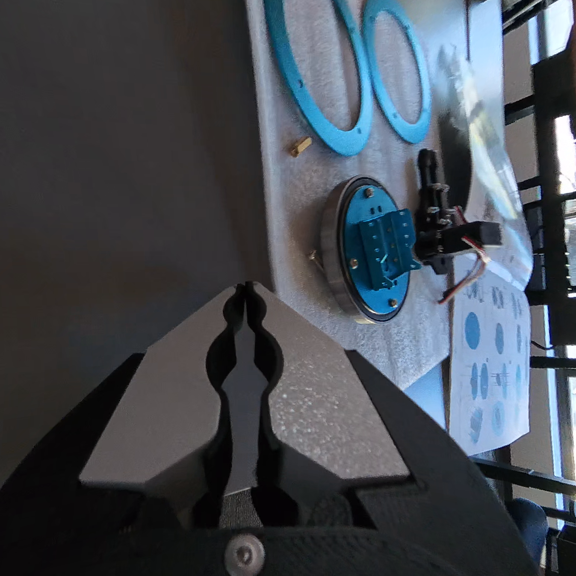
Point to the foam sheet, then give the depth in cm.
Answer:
(310, 306), 19.9 cm

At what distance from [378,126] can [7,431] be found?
0.295 metres

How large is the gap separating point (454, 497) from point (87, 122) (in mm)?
153

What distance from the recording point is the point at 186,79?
15.7 centimetres

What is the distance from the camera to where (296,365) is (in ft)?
0.297

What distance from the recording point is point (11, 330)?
95mm

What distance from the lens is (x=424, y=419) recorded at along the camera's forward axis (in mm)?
78

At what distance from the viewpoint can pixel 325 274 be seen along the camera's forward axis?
0.693ft

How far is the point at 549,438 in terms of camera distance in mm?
2630

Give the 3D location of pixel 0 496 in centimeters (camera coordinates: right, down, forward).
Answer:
(-5.1, 3.7, 5.3)

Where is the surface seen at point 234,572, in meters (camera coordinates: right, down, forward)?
(-0.008, 0.042, 0.046)

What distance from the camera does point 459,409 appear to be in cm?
35.5

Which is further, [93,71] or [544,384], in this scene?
[544,384]

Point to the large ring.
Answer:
(317, 39)

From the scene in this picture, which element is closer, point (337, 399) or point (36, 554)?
point (36, 554)

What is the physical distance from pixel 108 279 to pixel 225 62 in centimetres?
12.5

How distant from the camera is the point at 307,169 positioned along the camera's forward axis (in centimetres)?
21.1

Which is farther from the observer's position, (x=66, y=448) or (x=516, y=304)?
(x=516, y=304)

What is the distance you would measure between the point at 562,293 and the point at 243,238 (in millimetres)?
1282
